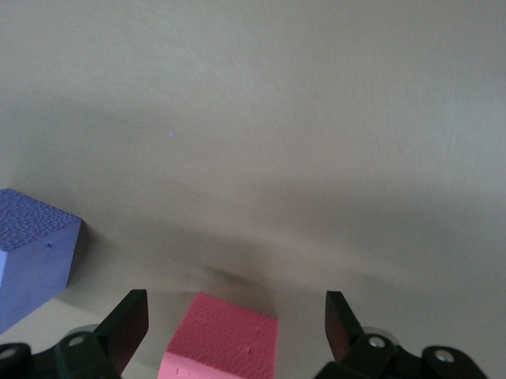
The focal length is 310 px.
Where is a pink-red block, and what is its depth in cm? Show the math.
Position in the image: (222, 338)
Opposite edges: (173, 335), (277, 335)
Apparent span = 277 − 173 = 104 px
Actual span ≈ 6.5 cm
Depth = focal length × actual span / apparent span = 310 × 6.5 / 104 = 19.4 cm
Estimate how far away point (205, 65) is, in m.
0.18
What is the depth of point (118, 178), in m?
0.20
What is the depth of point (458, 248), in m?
0.19
